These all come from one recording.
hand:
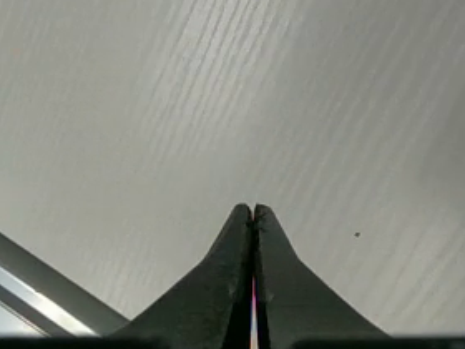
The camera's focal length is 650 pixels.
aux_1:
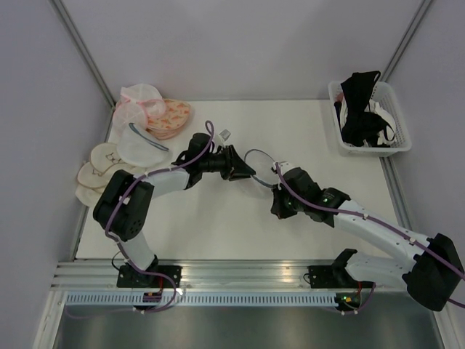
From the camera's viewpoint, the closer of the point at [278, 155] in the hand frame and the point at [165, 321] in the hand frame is the point at [165, 321] in the hand frame.
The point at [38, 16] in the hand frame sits 263 millimeters from the camera.
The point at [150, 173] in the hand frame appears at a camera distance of 266 millimeters.
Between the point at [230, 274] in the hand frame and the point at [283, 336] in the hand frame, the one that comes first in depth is the point at [283, 336] in the hand frame.
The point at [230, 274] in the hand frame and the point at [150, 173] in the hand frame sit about 166 millimeters from each other.
